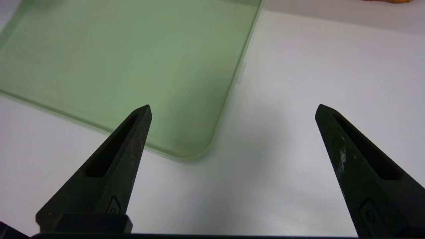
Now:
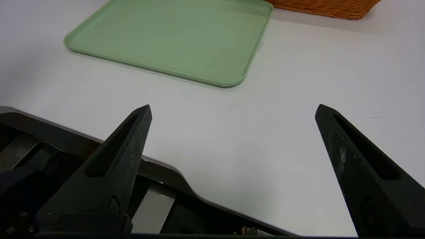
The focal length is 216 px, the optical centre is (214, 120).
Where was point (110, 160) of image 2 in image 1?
on the gripper
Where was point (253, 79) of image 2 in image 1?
[227, 138]
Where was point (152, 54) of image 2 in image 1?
[92, 95]
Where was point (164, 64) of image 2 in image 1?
[108, 113]
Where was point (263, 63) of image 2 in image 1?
[243, 107]
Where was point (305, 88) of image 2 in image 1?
[302, 155]
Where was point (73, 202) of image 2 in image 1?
on the gripper
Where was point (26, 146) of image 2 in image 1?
out of view
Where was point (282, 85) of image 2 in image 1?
[268, 150]
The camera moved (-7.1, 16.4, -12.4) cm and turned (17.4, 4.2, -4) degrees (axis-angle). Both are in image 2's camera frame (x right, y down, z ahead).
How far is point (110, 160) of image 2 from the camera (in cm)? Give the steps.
In image 1: it moves with the camera, so can't triangulate
Estimated depth ≈ 8.4 cm
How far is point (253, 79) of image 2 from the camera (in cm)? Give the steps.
In image 1: (227, 138)
Lens distortion: small
Corrected for the turn = (227, 138) rotated by (-17.4, -4.2, 4) degrees = (208, 208)
Shift in y = 208 - 79 = 129 px
Pixels from centre = 208 - 120 = 88 px
Depth = (focal length · move down - pixels from centre · move ahead) / shift = (216 · 16.4 - 88 · (-12.4)) / 129 = (3542.4 - (-1091.2)) / 129 = 4633.6 / 129 = 35.9 cm
